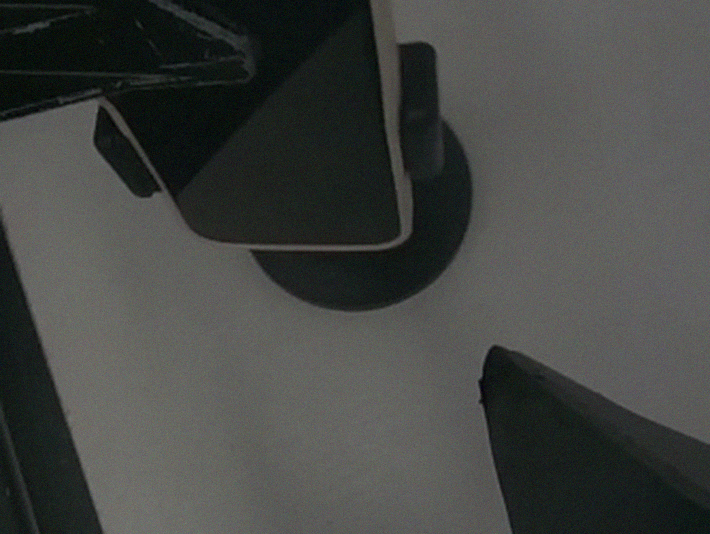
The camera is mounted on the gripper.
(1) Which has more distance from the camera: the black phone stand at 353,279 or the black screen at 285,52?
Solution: The black phone stand.
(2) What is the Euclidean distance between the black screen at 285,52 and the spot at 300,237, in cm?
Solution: About 8.4 centimeters.
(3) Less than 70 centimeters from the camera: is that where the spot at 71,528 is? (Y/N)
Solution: Y.
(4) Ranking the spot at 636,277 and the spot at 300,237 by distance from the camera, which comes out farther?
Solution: The spot at 636,277.
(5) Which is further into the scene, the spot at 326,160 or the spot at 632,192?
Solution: The spot at 632,192.
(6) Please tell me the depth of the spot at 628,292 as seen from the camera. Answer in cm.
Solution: About 38.9 centimeters.
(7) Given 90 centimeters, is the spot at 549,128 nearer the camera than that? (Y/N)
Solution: Y.
